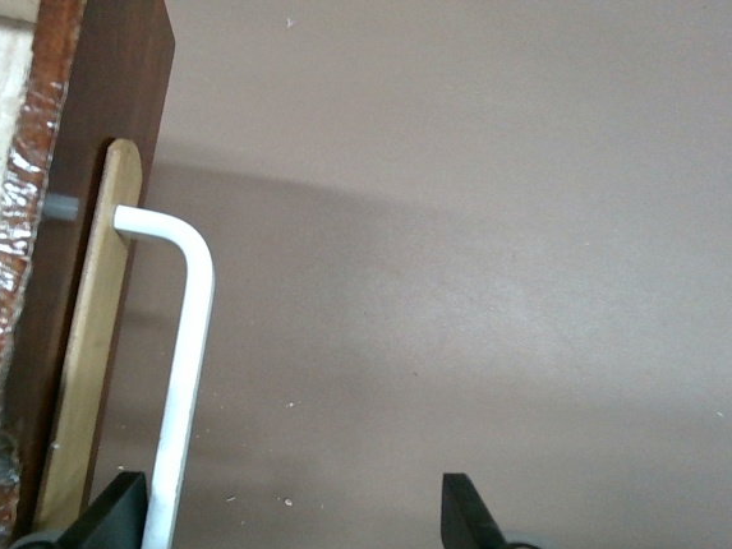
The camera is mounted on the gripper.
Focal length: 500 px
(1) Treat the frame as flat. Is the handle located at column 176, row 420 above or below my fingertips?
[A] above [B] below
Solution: A
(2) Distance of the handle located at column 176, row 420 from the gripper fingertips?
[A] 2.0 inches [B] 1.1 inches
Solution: A
